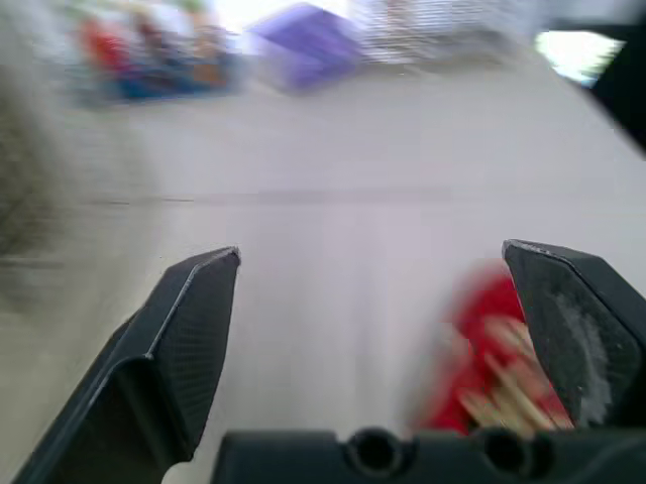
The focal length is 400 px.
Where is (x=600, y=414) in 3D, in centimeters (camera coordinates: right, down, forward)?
(4.5, 2.8, 6.3)

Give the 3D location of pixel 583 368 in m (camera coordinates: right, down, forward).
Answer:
(0.045, 0.022, 0.068)

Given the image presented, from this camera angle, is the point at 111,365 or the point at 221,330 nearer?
the point at 111,365

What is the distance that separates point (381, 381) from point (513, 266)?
0.144 metres

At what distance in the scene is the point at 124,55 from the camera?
478 mm

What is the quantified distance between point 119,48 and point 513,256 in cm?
53.9

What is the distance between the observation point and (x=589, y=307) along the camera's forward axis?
0.066 metres

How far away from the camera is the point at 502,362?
0.636ft

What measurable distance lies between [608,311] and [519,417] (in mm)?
140

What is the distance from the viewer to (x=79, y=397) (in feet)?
0.179

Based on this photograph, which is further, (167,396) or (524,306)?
(524,306)

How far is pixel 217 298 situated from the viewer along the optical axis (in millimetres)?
86

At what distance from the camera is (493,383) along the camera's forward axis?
0.188 metres

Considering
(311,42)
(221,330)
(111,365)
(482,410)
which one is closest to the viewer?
(111,365)

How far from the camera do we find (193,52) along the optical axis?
1.604 ft

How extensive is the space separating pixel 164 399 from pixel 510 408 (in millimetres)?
169

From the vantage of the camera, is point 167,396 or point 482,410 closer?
point 167,396

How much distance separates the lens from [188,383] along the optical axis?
0.068 metres

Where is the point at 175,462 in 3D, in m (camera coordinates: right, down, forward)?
(-0.026, 0.038, 0.067)

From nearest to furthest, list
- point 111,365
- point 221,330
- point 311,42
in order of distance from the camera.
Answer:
1. point 111,365
2. point 221,330
3. point 311,42

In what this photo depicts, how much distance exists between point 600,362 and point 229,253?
77mm

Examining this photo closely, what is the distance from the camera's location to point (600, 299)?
0.064 metres
